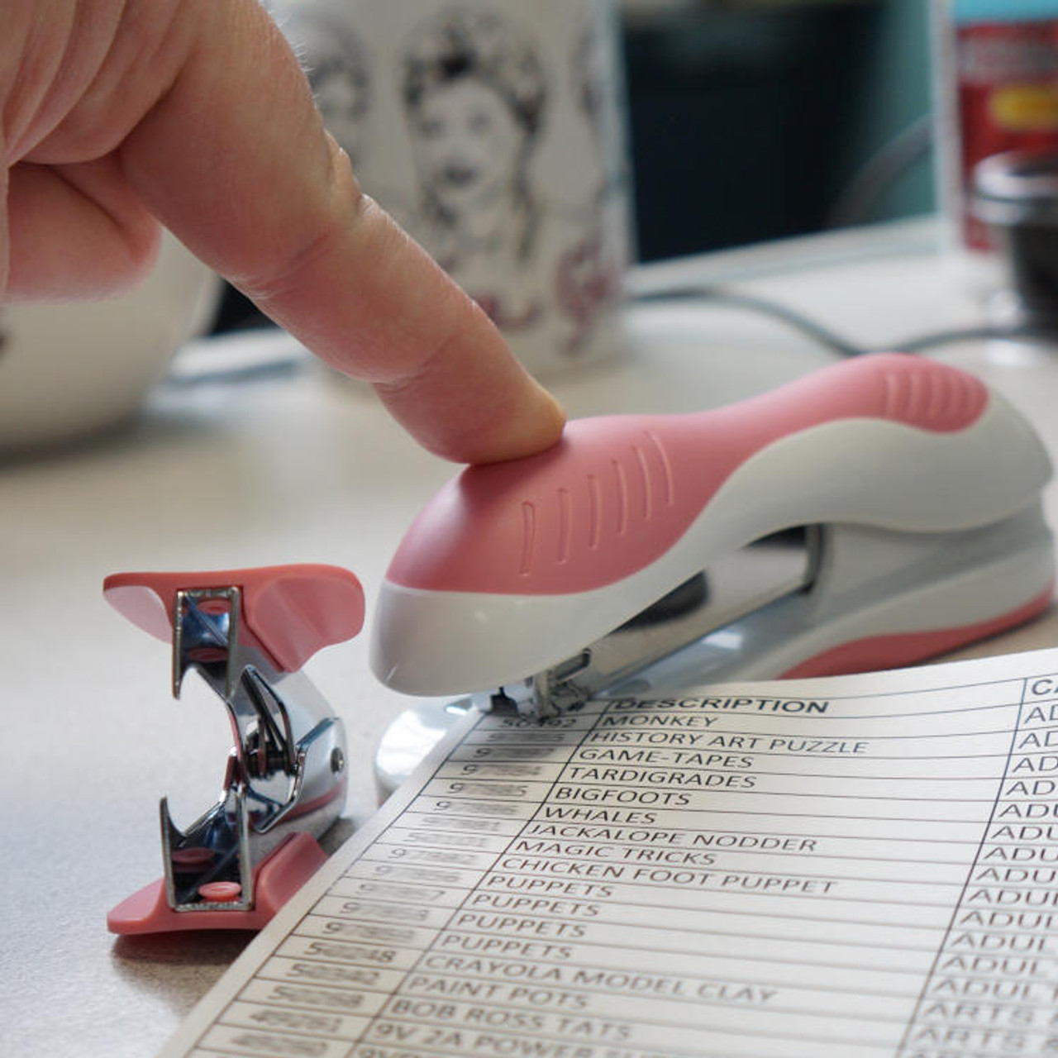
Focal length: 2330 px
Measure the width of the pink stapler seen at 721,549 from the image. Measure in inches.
I'd say 1.6 inches.

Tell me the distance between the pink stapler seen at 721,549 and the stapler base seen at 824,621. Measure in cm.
That's roughly 2.6 centimeters.

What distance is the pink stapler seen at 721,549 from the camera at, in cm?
Its depth is about 35.8 centimeters.

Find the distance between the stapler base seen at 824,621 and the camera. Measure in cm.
Maybe 37.3 centimeters.

